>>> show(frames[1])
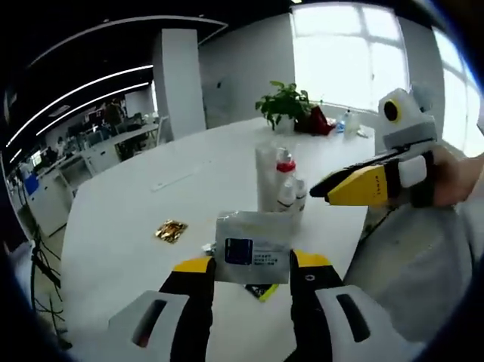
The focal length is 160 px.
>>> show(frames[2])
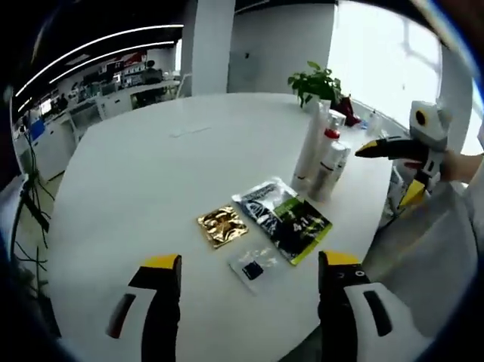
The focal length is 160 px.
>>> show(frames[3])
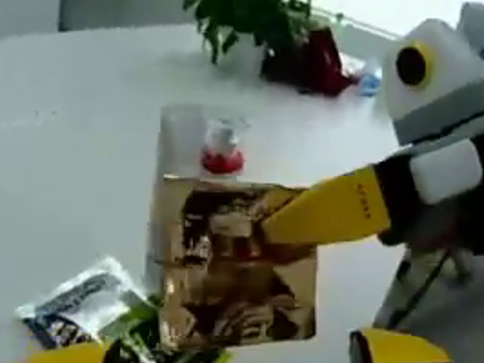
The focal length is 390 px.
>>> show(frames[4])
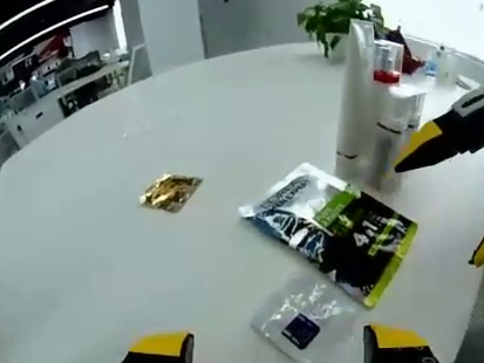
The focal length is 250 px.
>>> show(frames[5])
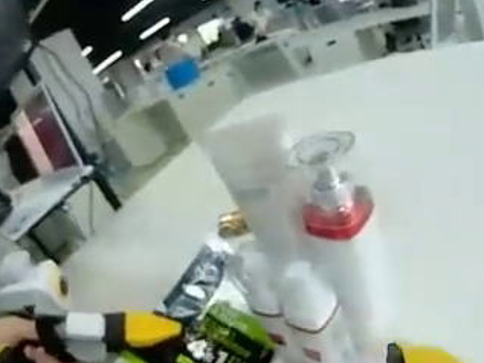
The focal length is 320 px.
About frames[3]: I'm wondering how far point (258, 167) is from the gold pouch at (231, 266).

about 49.5 cm

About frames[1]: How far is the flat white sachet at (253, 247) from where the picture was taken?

about 11.7 cm

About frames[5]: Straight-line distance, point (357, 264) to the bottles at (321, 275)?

about 2.6 cm

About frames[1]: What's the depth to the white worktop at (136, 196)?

about 47.6 cm

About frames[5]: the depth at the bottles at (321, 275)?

about 17.0 cm

